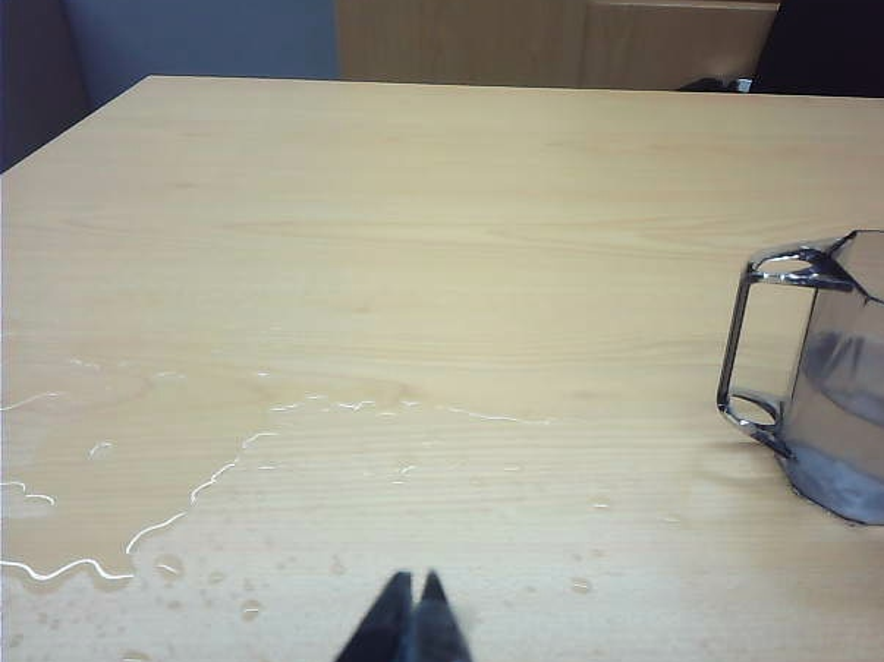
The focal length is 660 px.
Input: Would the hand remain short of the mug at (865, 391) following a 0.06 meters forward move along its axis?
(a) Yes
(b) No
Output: (a) Yes
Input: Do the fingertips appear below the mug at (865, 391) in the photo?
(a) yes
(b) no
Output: (a) yes
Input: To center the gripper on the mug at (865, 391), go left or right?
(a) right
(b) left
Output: (a) right
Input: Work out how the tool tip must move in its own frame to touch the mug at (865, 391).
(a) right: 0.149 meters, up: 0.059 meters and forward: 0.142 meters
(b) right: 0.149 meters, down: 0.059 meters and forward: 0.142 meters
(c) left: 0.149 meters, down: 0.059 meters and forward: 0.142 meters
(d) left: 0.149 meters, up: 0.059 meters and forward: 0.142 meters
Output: (b) right: 0.149 meters, down: 0.059 meters and forward: 0.142 meters
